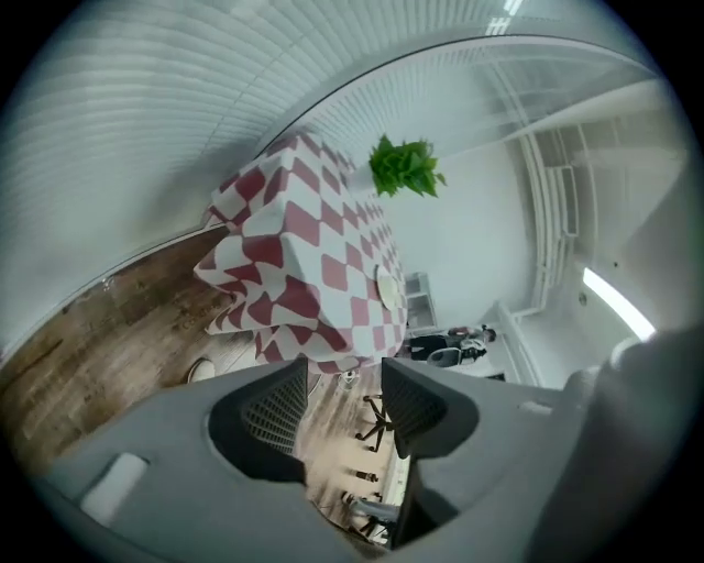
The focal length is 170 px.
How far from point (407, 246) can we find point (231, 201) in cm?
274.1

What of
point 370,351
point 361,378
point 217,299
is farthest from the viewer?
point 361,378

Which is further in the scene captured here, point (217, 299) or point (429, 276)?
point (429, 276)

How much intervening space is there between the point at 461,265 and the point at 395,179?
2871 mm

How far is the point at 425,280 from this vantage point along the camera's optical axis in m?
2.65

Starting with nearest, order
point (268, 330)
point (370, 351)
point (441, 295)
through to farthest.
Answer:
point (370, 351) < point (268, 330) < point (441, 295)

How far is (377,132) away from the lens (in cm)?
57.9

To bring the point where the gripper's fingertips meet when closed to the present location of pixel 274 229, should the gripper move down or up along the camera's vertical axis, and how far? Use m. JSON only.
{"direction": "up", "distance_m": 0.133}

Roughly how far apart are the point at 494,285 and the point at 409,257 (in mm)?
1741

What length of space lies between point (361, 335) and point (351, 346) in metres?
0.04

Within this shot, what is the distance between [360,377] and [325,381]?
0.54 m

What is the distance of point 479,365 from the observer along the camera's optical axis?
228.6 centimetres

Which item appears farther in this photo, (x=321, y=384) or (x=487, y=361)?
(x=487, y=361)

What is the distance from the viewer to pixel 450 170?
1.90m

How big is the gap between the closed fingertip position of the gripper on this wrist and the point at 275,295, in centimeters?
22.8

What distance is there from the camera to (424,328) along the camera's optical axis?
2.76 metres

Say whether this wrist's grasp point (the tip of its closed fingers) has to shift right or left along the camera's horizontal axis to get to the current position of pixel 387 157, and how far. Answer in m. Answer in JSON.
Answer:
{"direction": "right", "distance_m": 0.086}

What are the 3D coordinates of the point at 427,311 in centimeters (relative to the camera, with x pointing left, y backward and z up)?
(-158.1, -312.3, -61.9)

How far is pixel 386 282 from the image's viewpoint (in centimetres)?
56.8

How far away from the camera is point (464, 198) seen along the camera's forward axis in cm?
203.7

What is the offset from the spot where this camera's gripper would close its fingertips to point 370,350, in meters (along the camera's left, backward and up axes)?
(-0.040, -0.246, -0.103)

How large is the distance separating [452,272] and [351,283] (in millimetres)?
2962

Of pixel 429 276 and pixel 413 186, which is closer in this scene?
pixel 413 186

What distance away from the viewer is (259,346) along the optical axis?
446 millimetres

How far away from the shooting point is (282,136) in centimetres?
35.1

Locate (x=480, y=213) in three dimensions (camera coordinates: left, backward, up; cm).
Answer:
(-203.5, -206.6, 104.8)

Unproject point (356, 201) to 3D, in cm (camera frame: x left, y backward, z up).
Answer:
(-2.7, -52.8, 27.0)
